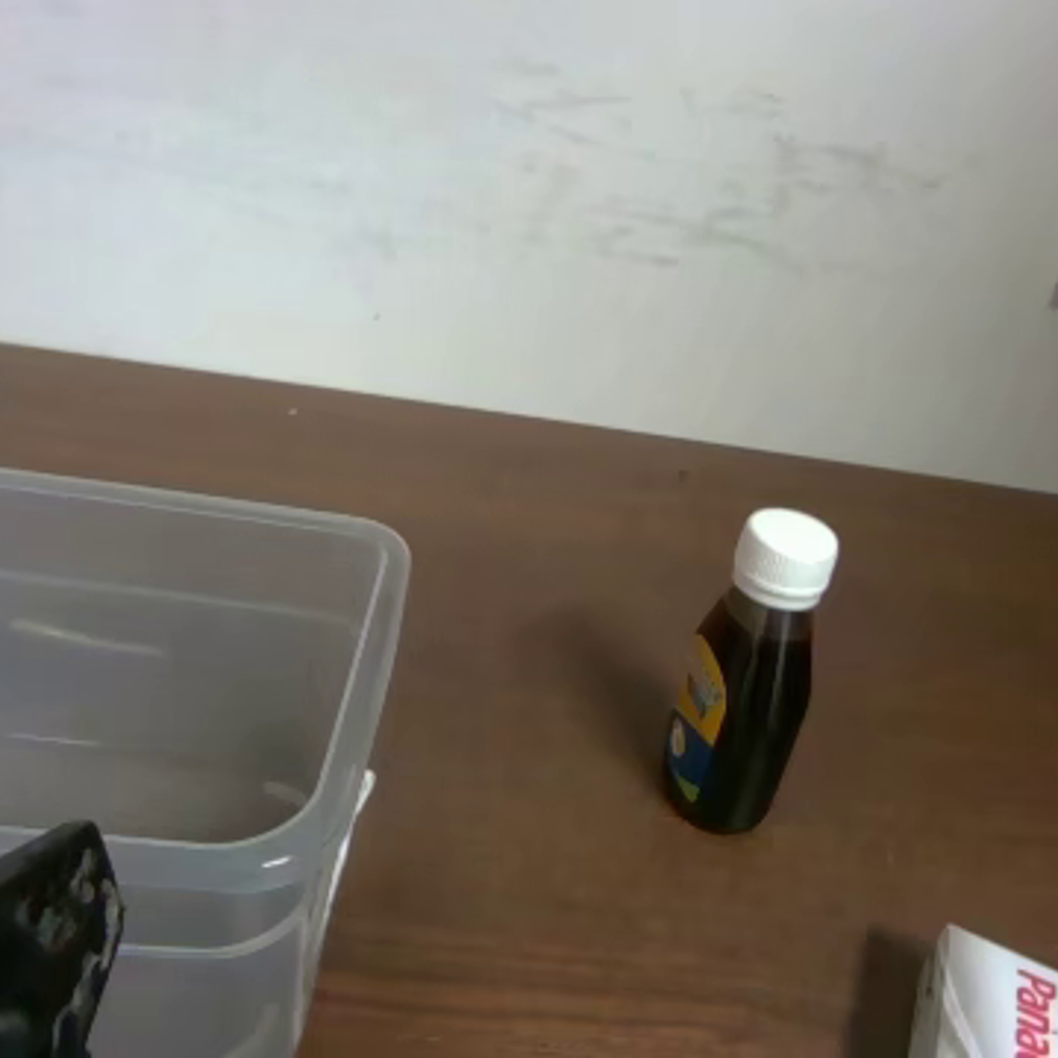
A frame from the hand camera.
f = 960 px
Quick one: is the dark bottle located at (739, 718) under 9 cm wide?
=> yep
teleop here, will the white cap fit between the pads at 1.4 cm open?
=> nope
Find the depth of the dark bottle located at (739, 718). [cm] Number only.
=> 31.3
